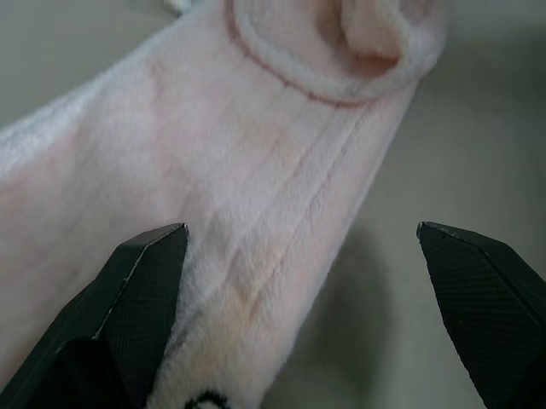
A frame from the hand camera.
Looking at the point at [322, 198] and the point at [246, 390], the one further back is the point at [322, 198].
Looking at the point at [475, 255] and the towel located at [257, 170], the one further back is the towel located at [257, 170].
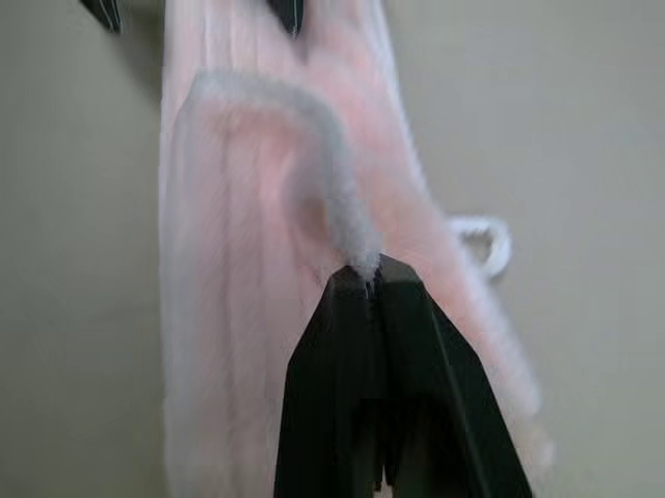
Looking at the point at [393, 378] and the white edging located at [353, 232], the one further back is the white edging located at [353, 232].
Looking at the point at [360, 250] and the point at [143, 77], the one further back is the point at [143, 77].
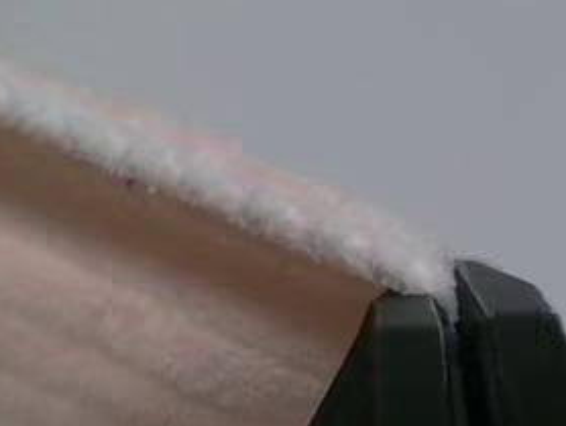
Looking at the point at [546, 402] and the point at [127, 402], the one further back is the point at [127, 402].
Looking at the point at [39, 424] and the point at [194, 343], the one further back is the point at [39, 424].
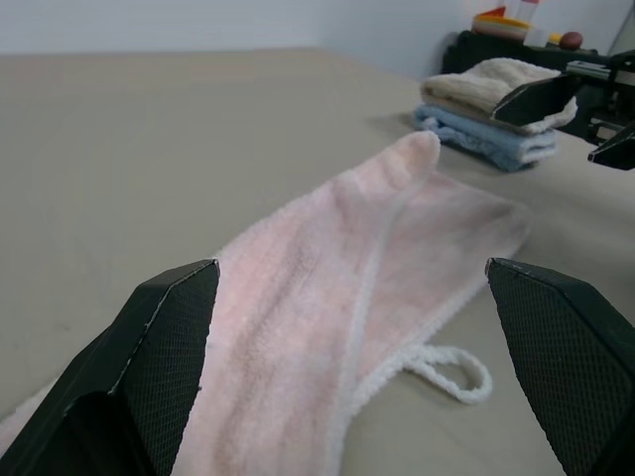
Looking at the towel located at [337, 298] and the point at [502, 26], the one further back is the point at [502, 26].
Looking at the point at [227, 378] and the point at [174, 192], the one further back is the point at [174, 192].
